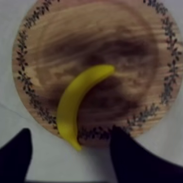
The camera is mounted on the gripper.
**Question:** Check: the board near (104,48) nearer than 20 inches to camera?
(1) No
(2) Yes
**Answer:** (2) Yes

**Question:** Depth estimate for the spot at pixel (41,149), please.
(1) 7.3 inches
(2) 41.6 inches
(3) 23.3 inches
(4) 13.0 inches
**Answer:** (4) 13.0 inches

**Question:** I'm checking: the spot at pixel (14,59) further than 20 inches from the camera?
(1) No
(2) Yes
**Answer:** (1) No

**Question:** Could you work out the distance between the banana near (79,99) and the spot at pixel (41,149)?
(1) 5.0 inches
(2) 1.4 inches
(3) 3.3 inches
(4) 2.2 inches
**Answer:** (1) 5.0 inches

